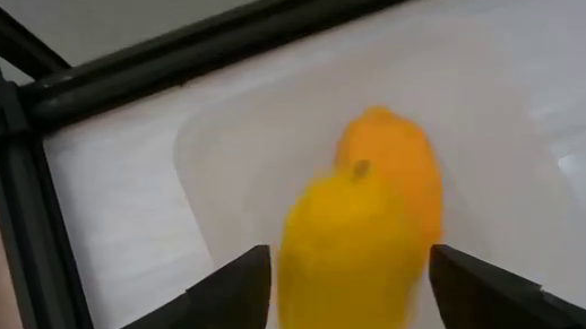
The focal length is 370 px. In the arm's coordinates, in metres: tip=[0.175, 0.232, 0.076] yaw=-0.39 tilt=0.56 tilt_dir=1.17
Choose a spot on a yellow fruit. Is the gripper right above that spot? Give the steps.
Yellow fruit: pixel (346, 274)
Spot straight below the gripper: (348, 268)
Gap right in the picture ≈ 0.000 m
Gap up in the picture ≈ -0.002 m
Picture right, in the arm's axes = (cos(yaw), sin(yaw)) = (cos(-0.39), sin(-0.39)) = (0.925, -0.380)
Picture up, in the arm's axes = (-sin(yaw), cos(yaw)) = (0.380, 0.925)
Move = gap right × picture right + gap up × picture up = 0.000 × (0.925, -0.380) + (-0.002) × (0.380, 0.925) = (-0.001, -0.002) m
New position = tip + move = (0.175, 0.232) + (-0.001, -0.002) = (0.174, 0.230) m
Distance to move = √((-0.001)² + (-0.002)²) = 0.002 m
Lined up (within 0.02 m)? 0.002 < 0.02, so yes
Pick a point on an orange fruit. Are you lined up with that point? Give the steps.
Orange fruit: pixel (397, 166)
Spot straight below the gripper: (348, 268)
Gap right in the picture ≈ 0.023 m
Gap up in the picture ≈ 0.042 m
Picture right, in the arm's axes = (cos(yaw), sin(yaw)) = (cos(-0.39), sin(-0.39)) = (0.925, -0.380)
Picture up, in the arm's axes = (-sin(yaw), cos(yaw)) = (0.380, 0.925)
Move = gap right × picture right + gap up × picture up = 0.023 × (0.925, -0.380) + 0.042 × (0.380, 0.925) = (0.037, 0.030) m
New position = tip + move = (0.175, 0.232) + (0.037, 0.030) = (0.212, 0.262) m
Distance to move = √(0.037² + 0.030²) = 0.048 m
Lined up (within 0.02 m)? 0.048 ≥ 0.02, so no
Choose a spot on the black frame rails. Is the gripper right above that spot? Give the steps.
Black frame rails: pixel (178, 59)
Spot straight below the gripper: (348, 268)
Gap right in the picture ≈ -0.086 m
Gap up in the picture ≈ 0.115 m
Picture right, in the arm's axes = (cos(yaw), sin(yaw)) = (cos(-0.39), sin(-0.39)) = (0.925, -0.380)
Picture up, in the arm's axes = (-sin(yaw), cos(yaw)) = (0.380, 0.925)
Move = gap right × picture right + gap up × picture up = -0.086 × (0.925, -0.380) + 0.115 × (0.380, 0.925) = (-0.036, 0.139) m
New position = tip + move = (0.175, 0.232) + (-0.036, 0.139) = (0.139, 0.371) m
Distance to move = √((-0.036)² + 0.139²) = 0.144 m
Lined up (within 0.02 m)? 0.144 ≥ 0.02, so no
